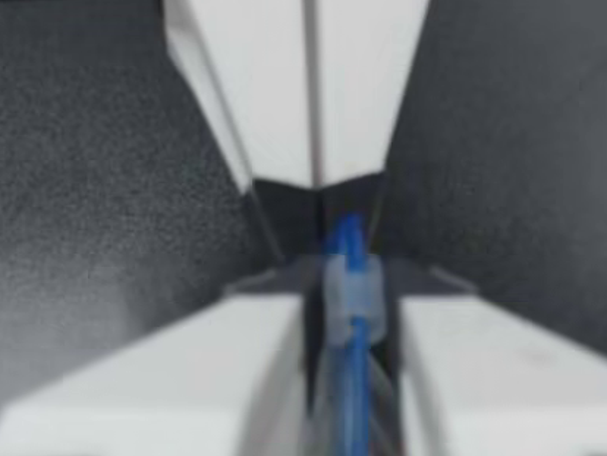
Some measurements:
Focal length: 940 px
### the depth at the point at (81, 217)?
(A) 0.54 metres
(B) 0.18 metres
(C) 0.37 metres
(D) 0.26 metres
C

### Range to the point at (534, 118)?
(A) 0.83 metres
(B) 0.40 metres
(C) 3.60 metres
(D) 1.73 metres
B

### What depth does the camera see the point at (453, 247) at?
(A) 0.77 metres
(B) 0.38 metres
B

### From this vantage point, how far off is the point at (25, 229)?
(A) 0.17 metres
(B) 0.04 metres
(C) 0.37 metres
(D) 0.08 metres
C

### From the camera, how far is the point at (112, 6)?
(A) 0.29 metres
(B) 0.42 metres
B

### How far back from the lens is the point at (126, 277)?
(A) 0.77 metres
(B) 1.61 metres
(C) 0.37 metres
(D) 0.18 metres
C

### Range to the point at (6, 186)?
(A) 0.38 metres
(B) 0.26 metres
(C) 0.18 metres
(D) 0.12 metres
A

